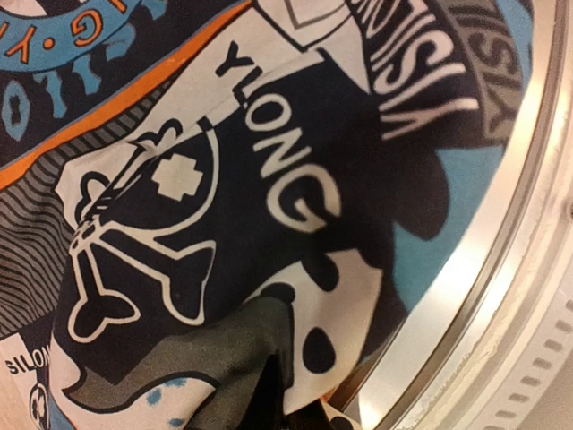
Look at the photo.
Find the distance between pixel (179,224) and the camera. 0.099 meters
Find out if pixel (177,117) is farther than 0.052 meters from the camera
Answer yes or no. yes
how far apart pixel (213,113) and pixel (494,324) 0.144 meters
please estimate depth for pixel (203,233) 0.098 meters
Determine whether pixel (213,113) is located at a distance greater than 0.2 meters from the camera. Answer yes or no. no
